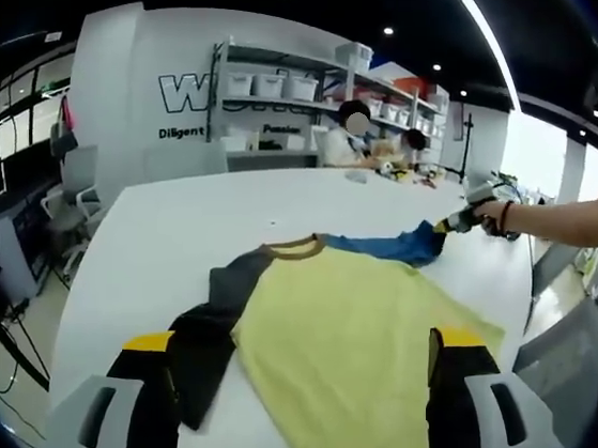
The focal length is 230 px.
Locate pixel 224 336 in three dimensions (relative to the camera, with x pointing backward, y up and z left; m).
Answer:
(-0.234, -0.132, 0.089)

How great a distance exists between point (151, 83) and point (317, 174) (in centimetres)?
219.6

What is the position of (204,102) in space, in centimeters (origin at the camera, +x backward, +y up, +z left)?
(-216.2, 140.2, 107.0)

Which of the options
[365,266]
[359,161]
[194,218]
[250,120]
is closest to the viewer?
[365,266]

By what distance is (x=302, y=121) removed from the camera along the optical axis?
2928mm

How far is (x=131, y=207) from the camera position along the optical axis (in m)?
0.59

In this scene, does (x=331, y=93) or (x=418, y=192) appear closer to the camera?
(x=418, y=192)

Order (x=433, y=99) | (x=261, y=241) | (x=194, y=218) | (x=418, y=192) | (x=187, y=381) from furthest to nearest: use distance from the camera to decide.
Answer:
(x=433, y=99) → (x=418, y=192) → (x=194, y=218) → (x=261, y=241) → (x=187, y=381)

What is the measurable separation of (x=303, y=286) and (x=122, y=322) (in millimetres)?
289

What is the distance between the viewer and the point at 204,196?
0.72 meters

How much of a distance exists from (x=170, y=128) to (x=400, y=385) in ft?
8.99

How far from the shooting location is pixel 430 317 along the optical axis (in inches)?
11.52

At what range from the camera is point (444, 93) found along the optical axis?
3.87 m

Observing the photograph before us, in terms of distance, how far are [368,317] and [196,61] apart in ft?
9.29

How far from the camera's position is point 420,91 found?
12.626 ft

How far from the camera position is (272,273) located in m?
0.37

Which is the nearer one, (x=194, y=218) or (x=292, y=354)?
(x=292, y=354)

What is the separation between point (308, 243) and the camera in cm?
47.6

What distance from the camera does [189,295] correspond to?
306 mm

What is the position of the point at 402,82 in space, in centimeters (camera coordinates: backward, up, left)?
(-358.9, 287.7, -209.3)

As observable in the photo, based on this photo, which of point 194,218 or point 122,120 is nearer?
point 194,218

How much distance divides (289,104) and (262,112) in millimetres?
372

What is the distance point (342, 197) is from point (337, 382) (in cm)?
68.1
